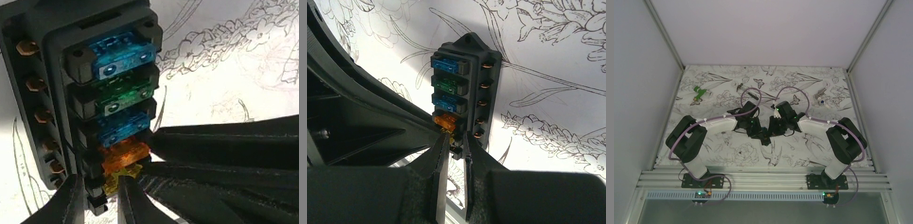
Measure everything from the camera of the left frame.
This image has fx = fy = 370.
What's the depth to the spot at x=129, y=168?
=> 5.6 inches
How much more remote from the camera is the spot at x=112, y=155 than the spot at x=284, y=208?
=> 0.9 inches
the depth at the fuse box at x=86, y=69?
=> 4.0 inches
Estimate how far from the lens the spot at x=187, y=73 is.
=> 7.6 inches
